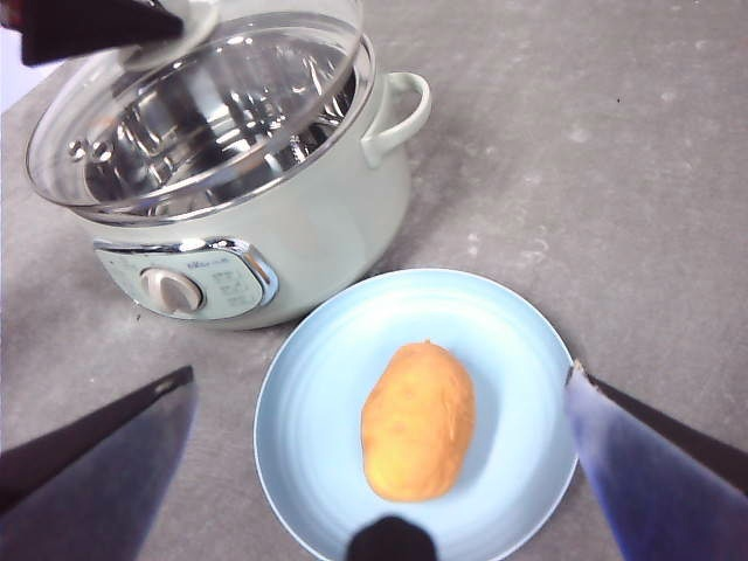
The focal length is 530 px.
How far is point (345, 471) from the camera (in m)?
0.33
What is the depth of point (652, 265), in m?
0.37
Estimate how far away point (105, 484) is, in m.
0.09
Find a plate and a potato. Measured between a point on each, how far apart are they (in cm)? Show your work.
Plate: at (520, 461), depth ~ 30.8 cm
Potato: at (418, 408), depth ~ 28.1 cm
Offset across the image ~ 7.1 cm
Depth offset = 30.8 - 28.1 = 2.7 cm
Distance = sqrt(offset across the image**2 + depth offset**2) = sqrt(7.1**2 + 2.7**2) = 7.6 cm
